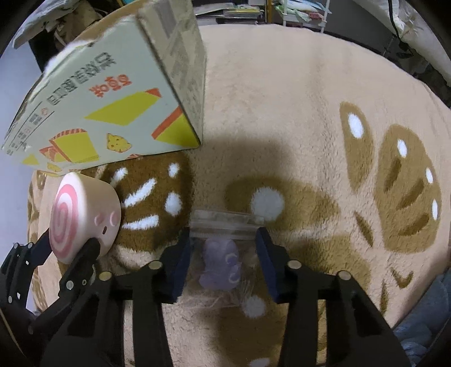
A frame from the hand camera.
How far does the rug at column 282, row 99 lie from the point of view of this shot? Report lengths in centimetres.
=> 15 centimetres, roughly.
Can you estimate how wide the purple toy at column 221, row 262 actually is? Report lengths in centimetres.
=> That'd be about 3 centimetres.
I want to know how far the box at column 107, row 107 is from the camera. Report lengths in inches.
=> The depth is 3 inches.
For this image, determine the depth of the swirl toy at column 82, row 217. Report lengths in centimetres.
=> It's 9 centimetres away.
